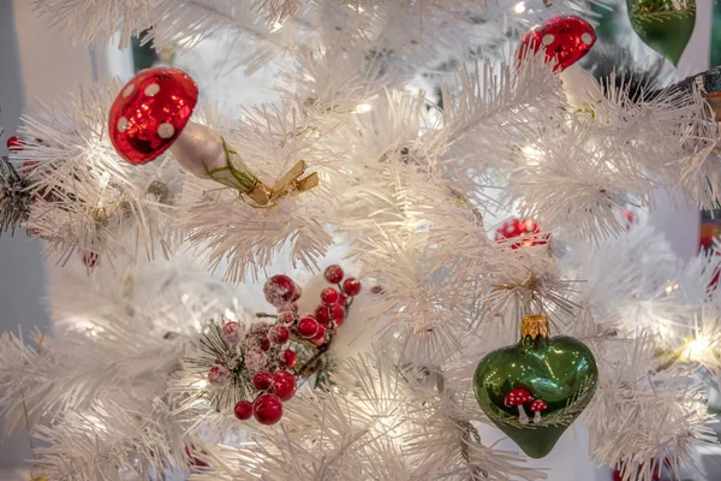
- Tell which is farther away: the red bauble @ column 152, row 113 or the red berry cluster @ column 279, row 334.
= red berry cluster
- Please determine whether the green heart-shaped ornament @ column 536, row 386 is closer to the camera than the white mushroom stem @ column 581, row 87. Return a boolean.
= True
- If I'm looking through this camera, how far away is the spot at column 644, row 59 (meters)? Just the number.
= 0.781
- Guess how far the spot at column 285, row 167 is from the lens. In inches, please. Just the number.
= 20.5
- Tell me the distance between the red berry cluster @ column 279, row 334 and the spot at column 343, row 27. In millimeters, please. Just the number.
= 215
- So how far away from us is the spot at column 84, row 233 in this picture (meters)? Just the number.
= 0.565
